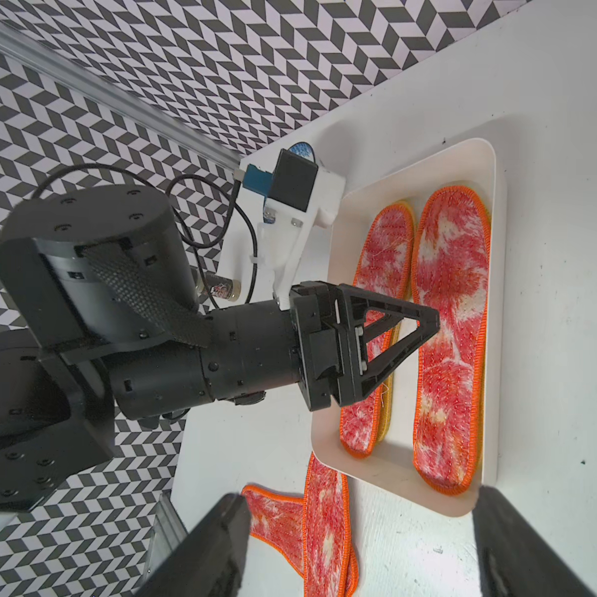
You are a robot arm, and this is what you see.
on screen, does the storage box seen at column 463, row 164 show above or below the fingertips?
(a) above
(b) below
a
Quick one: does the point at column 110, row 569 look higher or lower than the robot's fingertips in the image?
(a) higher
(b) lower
b
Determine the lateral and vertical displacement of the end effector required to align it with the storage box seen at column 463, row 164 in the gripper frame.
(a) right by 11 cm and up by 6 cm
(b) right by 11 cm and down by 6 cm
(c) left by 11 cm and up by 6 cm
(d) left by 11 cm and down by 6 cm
a
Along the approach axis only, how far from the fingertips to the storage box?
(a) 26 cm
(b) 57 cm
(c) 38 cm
a
